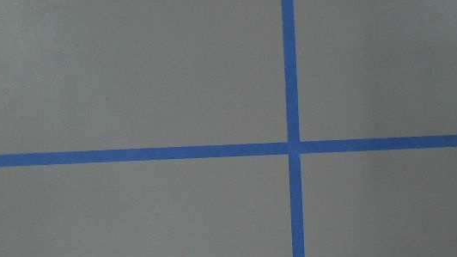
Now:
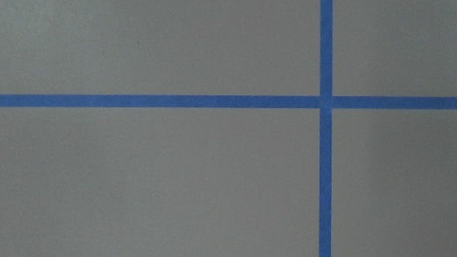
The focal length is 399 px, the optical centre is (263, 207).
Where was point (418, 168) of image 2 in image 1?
[389, 208]
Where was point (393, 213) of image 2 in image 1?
[366, 254]
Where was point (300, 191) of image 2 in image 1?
[272, 236]
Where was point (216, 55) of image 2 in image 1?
[183, 107]
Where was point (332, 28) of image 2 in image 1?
[296, 76]
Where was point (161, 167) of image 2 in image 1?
[133, 219]
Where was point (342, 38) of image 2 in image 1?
[306, 85]
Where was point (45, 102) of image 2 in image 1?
[18, 162]
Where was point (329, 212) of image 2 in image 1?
[302, 256]
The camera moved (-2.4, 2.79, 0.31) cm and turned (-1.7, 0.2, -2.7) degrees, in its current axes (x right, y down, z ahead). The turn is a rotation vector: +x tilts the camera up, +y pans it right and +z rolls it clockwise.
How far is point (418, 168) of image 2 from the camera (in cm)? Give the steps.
Match in image 1: (389, 208)
Lens distortion: small
With the camera's turn undone = (389, 208) rotated by (1.7, -0.2, 2.7) degrees = (388, 202)
Parallax in y = 202 - 168 = 34 px
Pixels from centre = 202 - 207 = -5 px
Depth = (focal length × move down - pixels from centre × move ahead) / parallax = (399 × 2.79 - (-5) × 0.31) / 34 = (1113.21 - (-1.55)) / 34 = 1114.76 / 34 = 32.8 cm
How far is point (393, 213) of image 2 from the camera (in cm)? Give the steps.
Match in image 1: (366, 254)
Lens distortion: small
With the camera's turn undone = (366, 254) rotated by (1.7, -0.2, 2.7) degrees = (362, 247)
Parallax in y = 247 - 213 = 34 px
Pixels from centre = 247 - 207 = 40 px
Depth = (focal length × move down - pixels from centre × move ahead) / parallax = (399 × 2.79 - 40 × 0.31) / 34 = (1113.21 - 12.4) / 34 = 1100.81 / 34 = 32.4 cm
